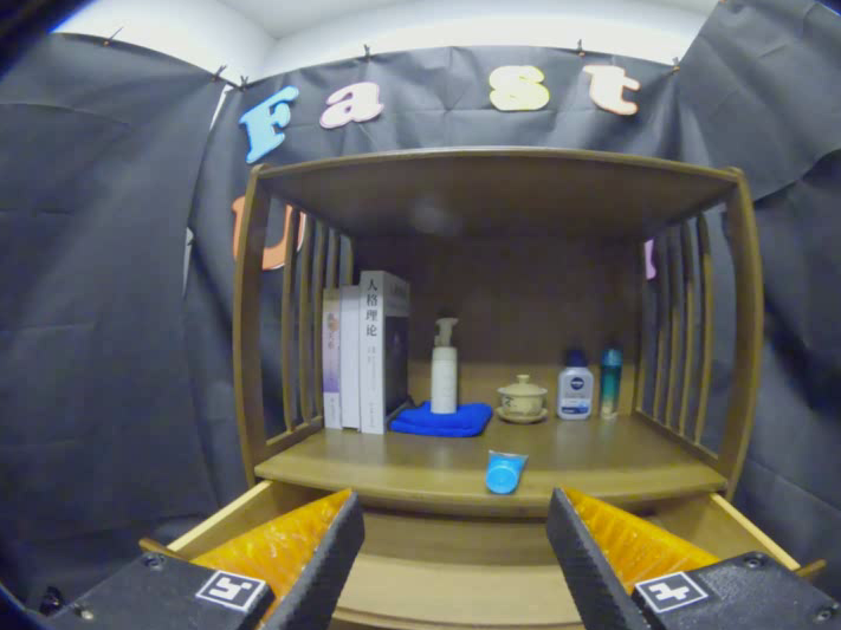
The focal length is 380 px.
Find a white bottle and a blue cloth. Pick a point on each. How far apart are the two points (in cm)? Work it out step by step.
White bottle: at (576, 380), depth ≈ 64.0 cm
Blue cloth: at (460, 424), depth ≈ 55.8 cm
Difference in the image plane ≈ 21.1 cm
Depth difference = 64.0 − 55.8 = 8.2 cm
Distance = √(difference in the image plane² + depth difference²) = √(21.1² + 8.2²) = 22.6 cm
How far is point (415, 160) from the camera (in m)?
0.342
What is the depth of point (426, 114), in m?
0.981
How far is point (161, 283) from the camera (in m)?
0.824
